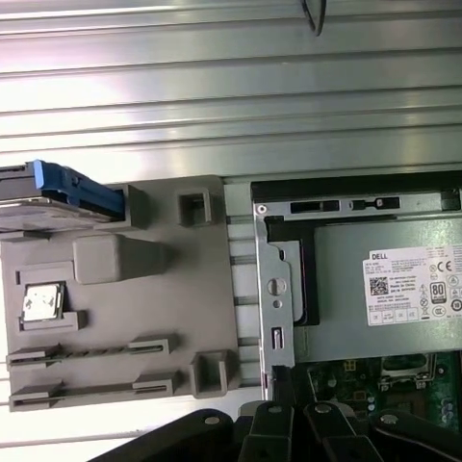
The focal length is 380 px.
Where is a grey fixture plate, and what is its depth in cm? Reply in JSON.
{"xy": [184, 302], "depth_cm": 36.4}
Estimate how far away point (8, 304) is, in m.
0.360
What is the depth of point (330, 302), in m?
0.216
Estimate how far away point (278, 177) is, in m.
0.378
